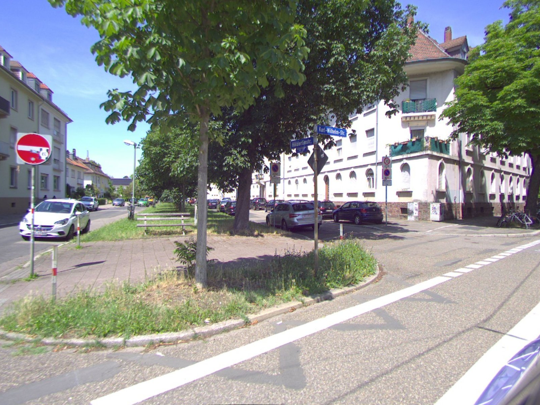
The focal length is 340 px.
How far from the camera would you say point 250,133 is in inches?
479

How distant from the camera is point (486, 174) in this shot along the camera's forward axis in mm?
28279

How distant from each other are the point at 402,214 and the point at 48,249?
20.4 metres

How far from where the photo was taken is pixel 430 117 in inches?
948

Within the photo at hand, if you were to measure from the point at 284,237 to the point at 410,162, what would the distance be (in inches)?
515

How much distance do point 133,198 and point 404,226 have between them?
14885 millimetres

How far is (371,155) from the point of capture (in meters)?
26.3

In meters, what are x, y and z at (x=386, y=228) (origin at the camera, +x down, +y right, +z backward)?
(1.31, 5.98, -17.76)

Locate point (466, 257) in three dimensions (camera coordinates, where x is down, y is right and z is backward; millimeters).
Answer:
(1416, 5260, -9446)

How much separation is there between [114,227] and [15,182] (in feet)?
68.2

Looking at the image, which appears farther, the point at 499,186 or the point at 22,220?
the point at 499,186

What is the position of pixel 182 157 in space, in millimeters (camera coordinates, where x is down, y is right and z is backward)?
(-1745, -3568, -13290)

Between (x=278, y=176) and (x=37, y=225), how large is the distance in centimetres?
995

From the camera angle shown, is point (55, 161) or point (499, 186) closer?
point (499, 186)

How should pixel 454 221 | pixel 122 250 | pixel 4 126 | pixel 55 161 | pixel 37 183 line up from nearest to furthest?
1. pixel 122 250
2. pixel 454 221
3. pixel 4 126
4. pixel 37 183
5. pixel 55 161

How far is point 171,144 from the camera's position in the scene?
827 inches

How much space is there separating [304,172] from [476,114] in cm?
2263

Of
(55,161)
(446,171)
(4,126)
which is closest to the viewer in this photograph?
(446,171)

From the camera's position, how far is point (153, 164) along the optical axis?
22.9m

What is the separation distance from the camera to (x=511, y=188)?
33550mm

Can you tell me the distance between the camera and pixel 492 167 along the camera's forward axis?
29.4 meters

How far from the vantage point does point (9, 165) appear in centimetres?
2674

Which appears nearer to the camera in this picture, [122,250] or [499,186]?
[122,250]
